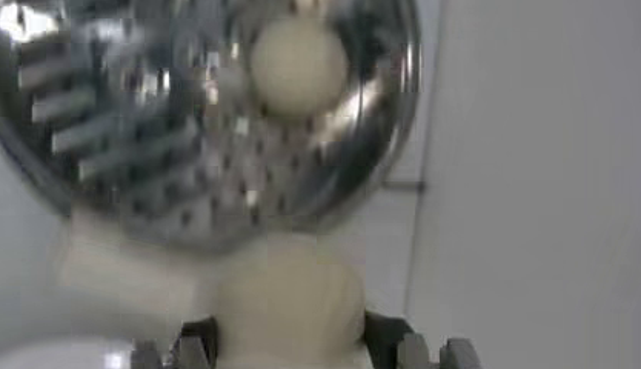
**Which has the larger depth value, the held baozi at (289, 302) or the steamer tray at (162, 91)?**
the steamer tray

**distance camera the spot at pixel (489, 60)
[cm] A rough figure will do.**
approx. 62 centimetres

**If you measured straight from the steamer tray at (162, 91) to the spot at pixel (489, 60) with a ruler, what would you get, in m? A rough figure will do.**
approx. 0.41 metres

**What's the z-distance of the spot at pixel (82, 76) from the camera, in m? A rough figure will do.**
approx. 0.33 metres

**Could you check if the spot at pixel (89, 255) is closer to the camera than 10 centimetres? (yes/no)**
no

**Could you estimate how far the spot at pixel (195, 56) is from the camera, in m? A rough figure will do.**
approx. 0.37 metres

